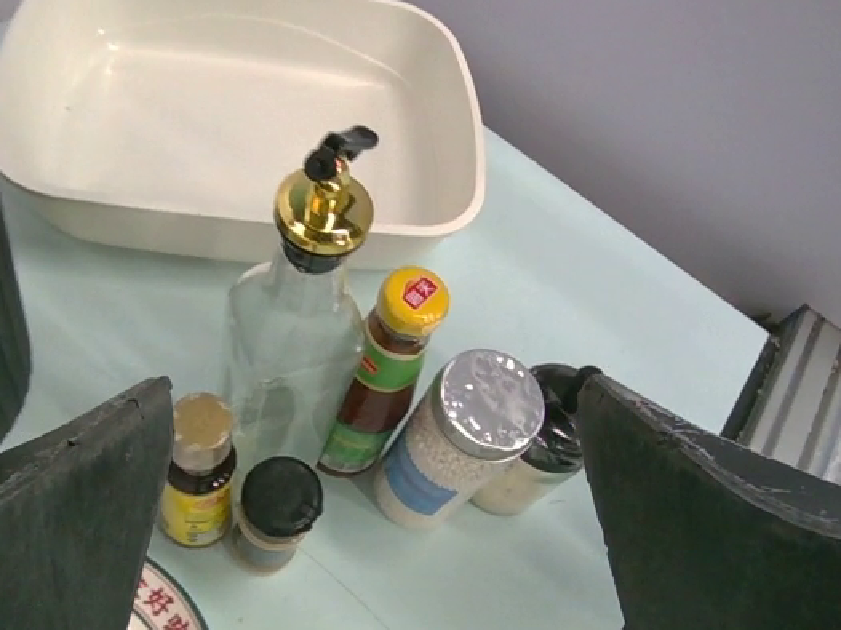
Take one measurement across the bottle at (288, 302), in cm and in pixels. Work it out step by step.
True size ≈ 5.6 cm
Endpoints: (227, 297), (356, 308)
Size in pixels = √((356 - 227)² + (308 - 297)²) = 129 px
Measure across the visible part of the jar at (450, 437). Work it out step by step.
True size ≈ 5.4 cm
Endpoints: (413, 413), (502, 471)
Size in pixels = √((502 - 413)² + (471 - 413)²) = 106 px
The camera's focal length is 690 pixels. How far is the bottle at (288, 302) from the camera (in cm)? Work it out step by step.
Depth = focal length · true size / size in pixels = 690 · 5.6 / 129 = 30.0 cm
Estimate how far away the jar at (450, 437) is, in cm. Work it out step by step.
Depth = focal length · true size / size in pixels = 690 · 5.4 / 106 = 35.2 cm
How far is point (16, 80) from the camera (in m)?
0.50
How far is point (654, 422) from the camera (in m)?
0.11
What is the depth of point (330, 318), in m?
0.28
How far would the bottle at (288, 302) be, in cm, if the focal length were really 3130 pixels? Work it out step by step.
Depth = focal length · true size / size in pixels = 3130 · 5.6 / 129 = 135.9 cm
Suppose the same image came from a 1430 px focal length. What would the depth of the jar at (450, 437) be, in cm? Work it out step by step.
Depth = focal length · true size / size in pixels = 1430 · 5.4 / 106 = 72.8 cm
